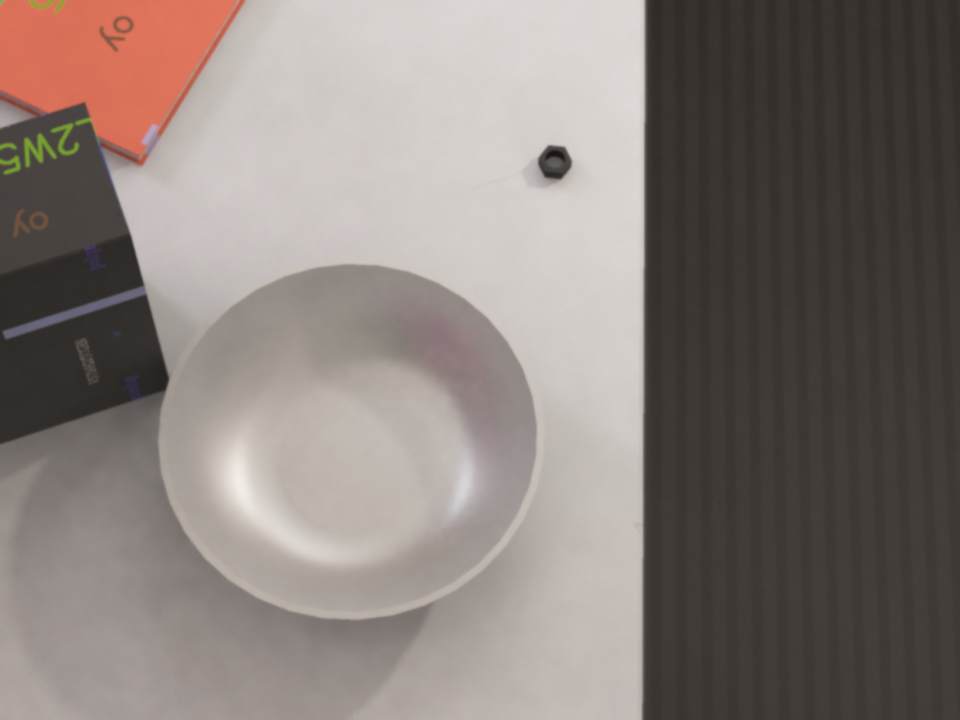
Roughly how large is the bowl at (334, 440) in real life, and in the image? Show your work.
Physical span ≈ 15.3 cm
Edge pixels: (160, 462), (542, 414)
Span in the image = √((542 - 160)² + (462 - 414)²) = 385 px
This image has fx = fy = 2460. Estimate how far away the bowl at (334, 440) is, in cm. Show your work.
Distance = focal length × physical span / span in the image = 2460 × 15.3 / 385 = 97.8 cm
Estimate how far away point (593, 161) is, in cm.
107.1
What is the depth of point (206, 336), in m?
0.996
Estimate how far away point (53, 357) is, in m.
0.957
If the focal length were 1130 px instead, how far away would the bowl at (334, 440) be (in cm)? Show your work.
Distance = focal length × physical span / span in the image = 1130 × 15.3 / 385 = 44.9 cm
